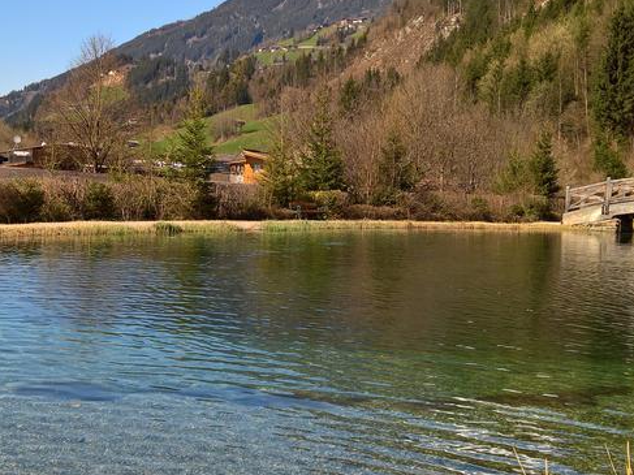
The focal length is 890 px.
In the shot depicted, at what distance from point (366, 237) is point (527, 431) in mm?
35738

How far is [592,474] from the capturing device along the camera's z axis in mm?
8208

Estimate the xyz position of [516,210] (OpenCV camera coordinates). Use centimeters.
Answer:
(1319, -180, 6113)

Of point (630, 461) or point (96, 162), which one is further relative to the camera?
point (96, 162)

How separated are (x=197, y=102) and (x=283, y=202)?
9894mm

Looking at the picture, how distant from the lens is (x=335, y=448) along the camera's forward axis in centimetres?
873

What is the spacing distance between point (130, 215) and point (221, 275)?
23646mm

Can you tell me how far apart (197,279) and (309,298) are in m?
4.65

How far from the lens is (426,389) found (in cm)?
1166

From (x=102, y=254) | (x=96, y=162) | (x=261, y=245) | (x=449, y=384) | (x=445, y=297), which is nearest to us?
(x=449, y=384)

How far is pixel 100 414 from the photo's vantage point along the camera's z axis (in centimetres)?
966

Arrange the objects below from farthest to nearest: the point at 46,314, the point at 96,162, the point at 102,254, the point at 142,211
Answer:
1. the point at 96,162
2. the point at 142,211
3. the point at 102,254
4. the point at 46,314

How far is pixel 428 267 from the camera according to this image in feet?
98.4

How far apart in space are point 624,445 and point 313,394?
3665 mm

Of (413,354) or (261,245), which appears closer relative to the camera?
(413,354)

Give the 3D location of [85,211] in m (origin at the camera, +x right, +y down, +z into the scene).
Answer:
(-12.06, -1.35, 45.63)

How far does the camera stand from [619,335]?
17.0m

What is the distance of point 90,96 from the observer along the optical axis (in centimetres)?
6326

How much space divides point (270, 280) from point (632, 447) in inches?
625

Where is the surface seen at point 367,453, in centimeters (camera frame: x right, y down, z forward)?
(47, 208, 860)

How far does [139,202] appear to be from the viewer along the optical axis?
48.3 metres

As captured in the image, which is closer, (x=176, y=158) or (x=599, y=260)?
(x=599, y=260)

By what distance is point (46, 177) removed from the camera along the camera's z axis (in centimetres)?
4689
